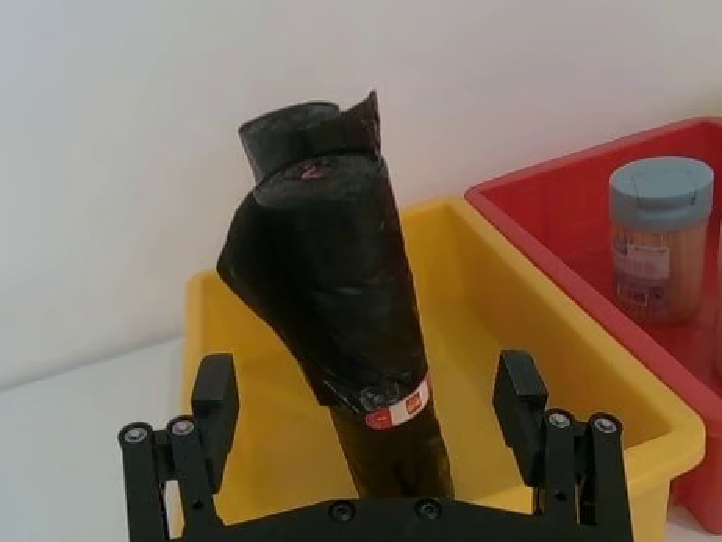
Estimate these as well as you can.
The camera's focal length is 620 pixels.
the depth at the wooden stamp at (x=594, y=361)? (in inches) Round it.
I don't see the wooden stamp anywhere in the frame.
